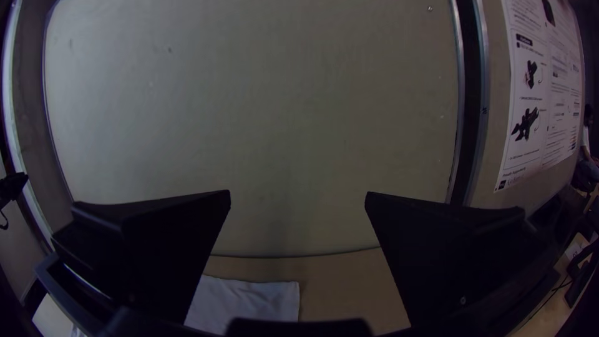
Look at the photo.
* **pixel column 272, row 241 observed depth (centimeters):** 52.5
* **farther item, pixel column 331, row 79 vs pixel column 279, row 243:** pixel column 279, row 243
* **pixel column 340, row 242 distance from viewpoint (centimeters):** 51.8
* **depth to pixel column 334, row 96 (centimeters):** 41.3
* **pixel column 262, row 211 camera distance (centimeters):** 49.8
* **measured depth of pixel column 128, row 38 (centimeters):** 37.3
